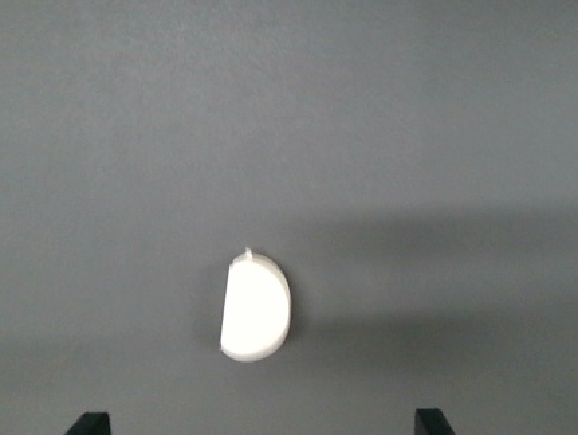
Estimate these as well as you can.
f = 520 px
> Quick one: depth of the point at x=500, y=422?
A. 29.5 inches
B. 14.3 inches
B. 14.3 inches
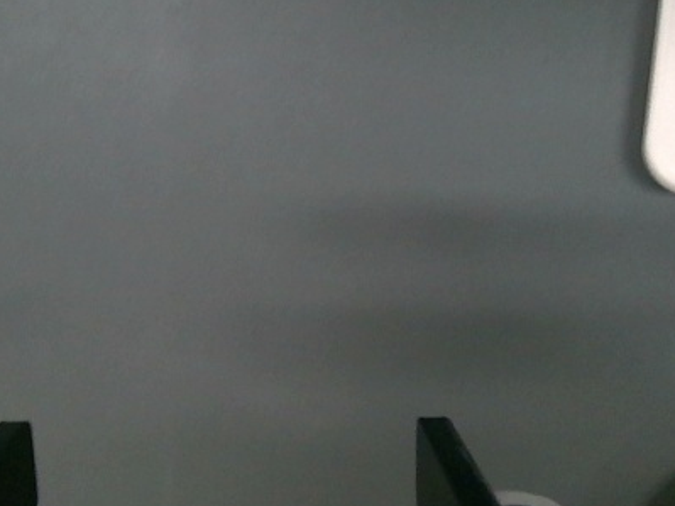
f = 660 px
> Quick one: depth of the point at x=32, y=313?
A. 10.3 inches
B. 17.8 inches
B. 17.8 inches
